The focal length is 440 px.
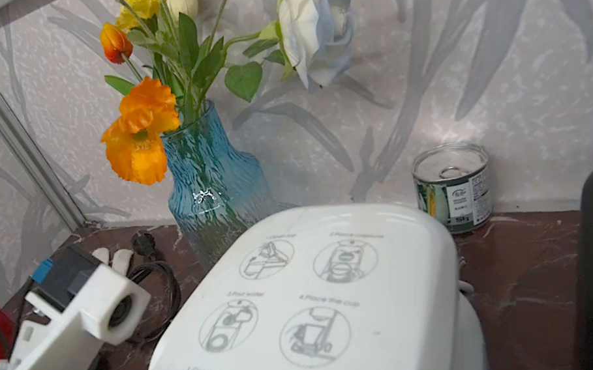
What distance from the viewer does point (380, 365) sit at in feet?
0.371

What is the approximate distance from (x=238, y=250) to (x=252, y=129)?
45.3 centimetres

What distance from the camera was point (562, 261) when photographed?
431 millimetres

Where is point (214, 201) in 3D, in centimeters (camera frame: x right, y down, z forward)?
(-9.8, 1.9, 50.5)

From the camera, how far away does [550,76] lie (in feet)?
1.511

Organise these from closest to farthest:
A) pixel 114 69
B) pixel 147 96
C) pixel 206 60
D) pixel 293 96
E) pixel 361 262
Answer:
pixel 361 262
pixel 147 96
pixel 206 60
pixel 293 96
pixel 114 69

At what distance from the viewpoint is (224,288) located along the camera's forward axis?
0.155m

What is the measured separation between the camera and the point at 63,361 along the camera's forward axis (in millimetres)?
205

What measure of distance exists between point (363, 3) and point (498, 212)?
0.252m

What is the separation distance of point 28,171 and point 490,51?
78.3 centimetres

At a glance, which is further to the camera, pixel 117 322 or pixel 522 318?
pixel 522 318

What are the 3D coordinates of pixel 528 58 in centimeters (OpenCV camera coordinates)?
(21.4, -10.9, 45.8)

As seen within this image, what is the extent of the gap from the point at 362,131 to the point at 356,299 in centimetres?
43.5

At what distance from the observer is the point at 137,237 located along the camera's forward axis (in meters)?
0.657

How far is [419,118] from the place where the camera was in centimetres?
52.5

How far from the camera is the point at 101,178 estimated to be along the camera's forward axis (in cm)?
77.6

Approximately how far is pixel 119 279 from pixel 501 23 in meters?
0.407

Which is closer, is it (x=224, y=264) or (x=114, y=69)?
(x=224, y=264)

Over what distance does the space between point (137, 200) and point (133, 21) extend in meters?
0.363

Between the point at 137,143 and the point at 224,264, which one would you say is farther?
the point at 137,143

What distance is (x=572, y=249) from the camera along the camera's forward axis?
43.9cm

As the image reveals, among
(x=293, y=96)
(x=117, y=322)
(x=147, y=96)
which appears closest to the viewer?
(x=117, y=322)

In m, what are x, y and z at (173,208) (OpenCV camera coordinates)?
(-0.151, 0.027, 0.518)
